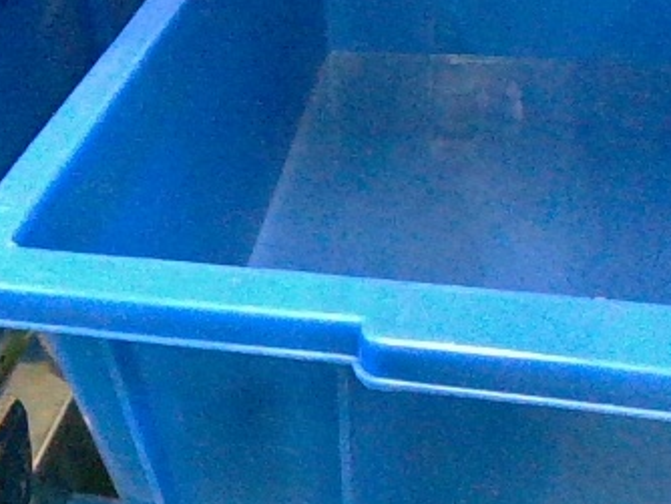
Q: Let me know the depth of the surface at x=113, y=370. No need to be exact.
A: 9 in.
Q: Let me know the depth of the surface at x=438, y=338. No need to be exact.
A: 7 in.
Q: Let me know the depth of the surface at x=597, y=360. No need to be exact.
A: 7 in.
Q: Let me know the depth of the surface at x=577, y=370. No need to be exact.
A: 7 in.
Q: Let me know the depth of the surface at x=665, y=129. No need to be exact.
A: 23 in.
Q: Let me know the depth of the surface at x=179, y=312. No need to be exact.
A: 8 in.
